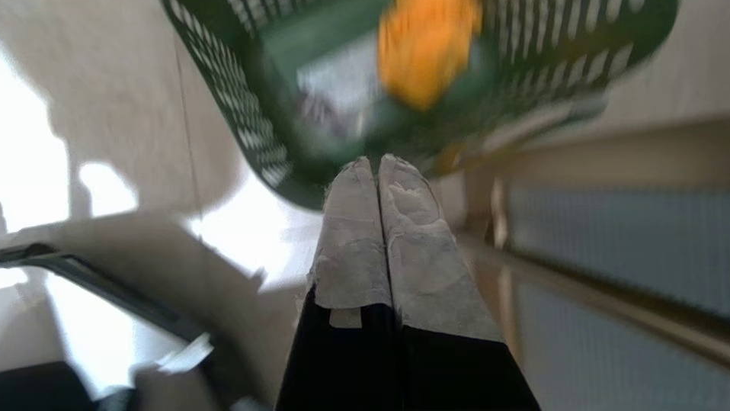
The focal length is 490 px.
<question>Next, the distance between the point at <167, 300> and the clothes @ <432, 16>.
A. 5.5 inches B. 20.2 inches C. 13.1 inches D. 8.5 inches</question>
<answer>B</answer>
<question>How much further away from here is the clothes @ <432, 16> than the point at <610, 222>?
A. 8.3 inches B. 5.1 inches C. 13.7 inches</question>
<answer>A</answer>
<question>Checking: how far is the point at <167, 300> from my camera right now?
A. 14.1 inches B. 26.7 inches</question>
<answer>B</answer>
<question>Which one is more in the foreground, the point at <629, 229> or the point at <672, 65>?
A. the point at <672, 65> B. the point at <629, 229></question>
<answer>B</answer>
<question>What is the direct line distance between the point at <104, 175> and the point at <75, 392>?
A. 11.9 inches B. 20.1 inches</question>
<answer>A</answer>
